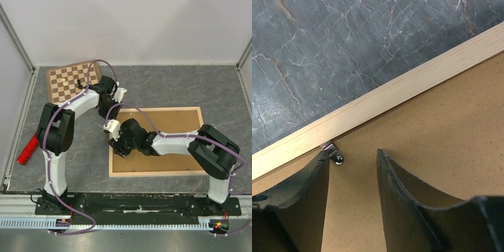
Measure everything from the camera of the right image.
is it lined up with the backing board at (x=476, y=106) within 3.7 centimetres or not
No.
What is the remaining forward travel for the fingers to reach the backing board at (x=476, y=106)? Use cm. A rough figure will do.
About 3 centimetres.
